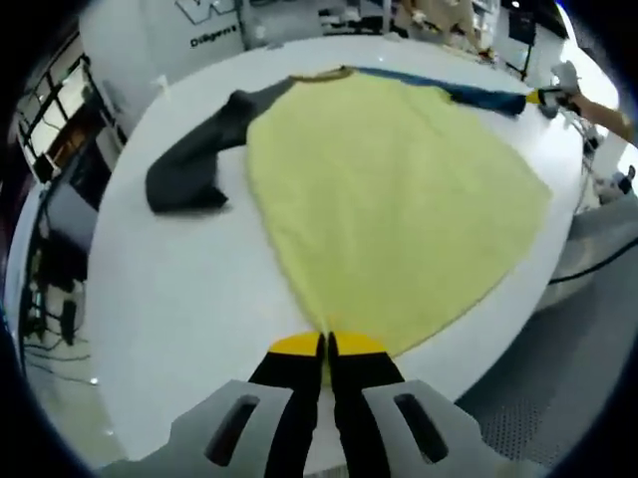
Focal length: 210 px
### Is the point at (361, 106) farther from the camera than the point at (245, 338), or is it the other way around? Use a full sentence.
Between the point at (361, 106) and the point at (245, 338), the object deeper in the scene is the point at (361, 106).

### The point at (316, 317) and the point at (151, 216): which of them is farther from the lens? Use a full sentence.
When the point at (316, 317) and the point at (151, 216) are compared by camera distance, the farther is the point at (151, 216).

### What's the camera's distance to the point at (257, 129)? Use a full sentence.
The point at (257, 129) is at a depth of 22.4 centimetres.

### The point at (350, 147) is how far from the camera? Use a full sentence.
Relative to the camera, the point at (350, 147) sits at a depth of 20.0 centimetres.

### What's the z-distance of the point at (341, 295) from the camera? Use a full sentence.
The z-distance from the camera to the point at (341, 295) is 14.0 centimetres.

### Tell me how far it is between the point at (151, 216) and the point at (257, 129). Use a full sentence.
As the crow flies, the point at (151, 216) to the point at (257, 129) is 17.3 centimetres.

